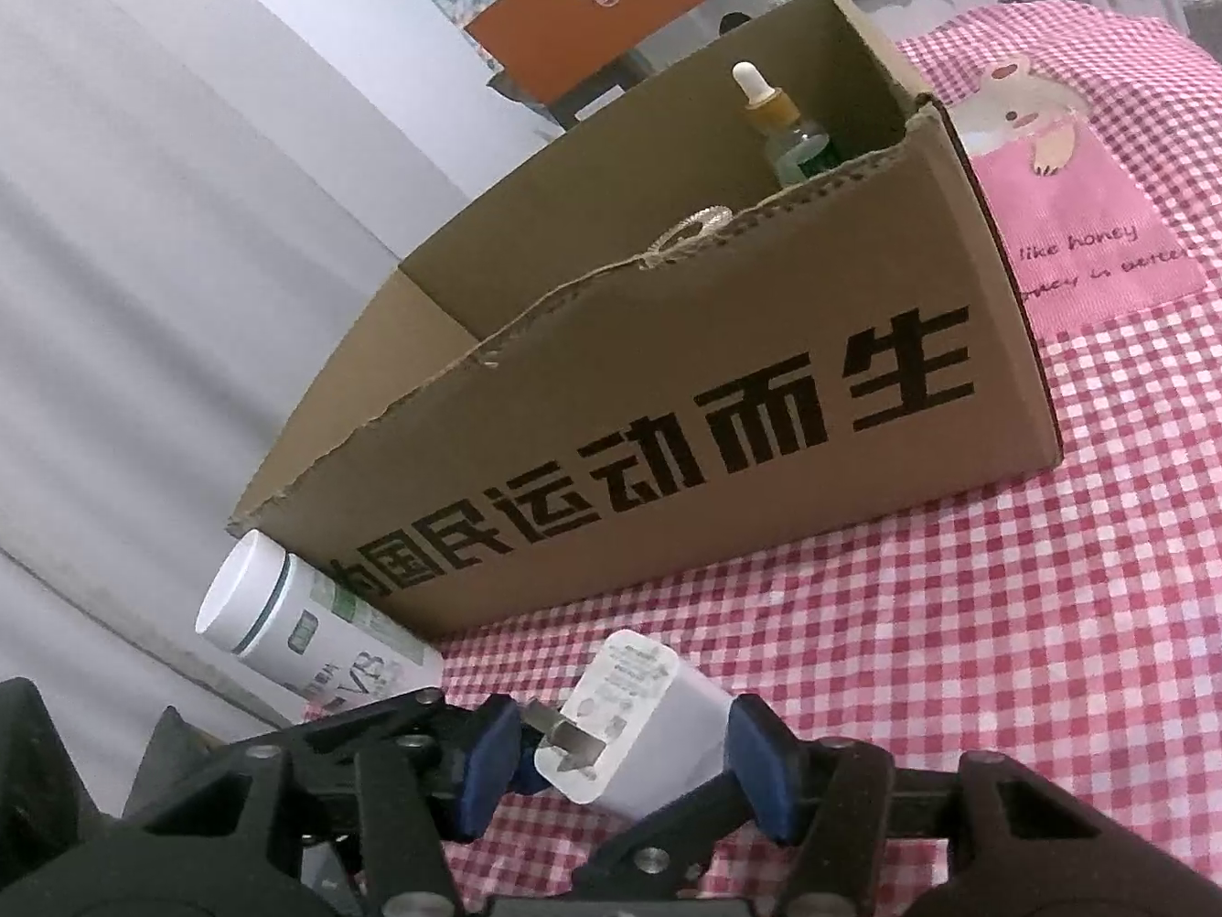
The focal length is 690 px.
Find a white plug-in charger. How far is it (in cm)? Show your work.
Pixel: (657, 715)
Endpoints: (597, 805), (690, 665)
Size in the image = sqrt((690 - 597)^2 + (805 - 665)^2) = 168 px
Real size: about 3.5 cm
Distance from the camera = focal length * real size / size in the image = 690 * 3.5 / 168 = 14.4 cm
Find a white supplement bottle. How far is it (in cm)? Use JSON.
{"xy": [291, 623], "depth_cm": 25.5}
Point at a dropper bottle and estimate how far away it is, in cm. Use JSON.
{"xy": [780, 120], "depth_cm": 25.4}
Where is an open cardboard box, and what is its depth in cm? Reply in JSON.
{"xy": [702, 431], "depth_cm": 18.1}
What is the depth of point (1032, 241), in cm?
21.6
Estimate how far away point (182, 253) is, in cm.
106.7
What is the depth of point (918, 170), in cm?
10.7
